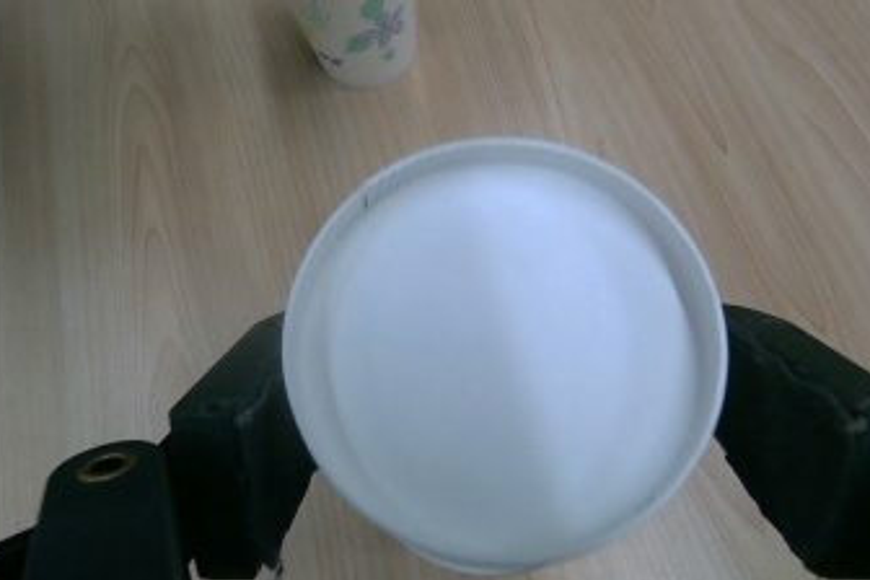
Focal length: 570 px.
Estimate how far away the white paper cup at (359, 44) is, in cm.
27.4
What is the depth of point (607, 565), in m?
0.222
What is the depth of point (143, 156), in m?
0.286
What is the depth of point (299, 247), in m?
0.268
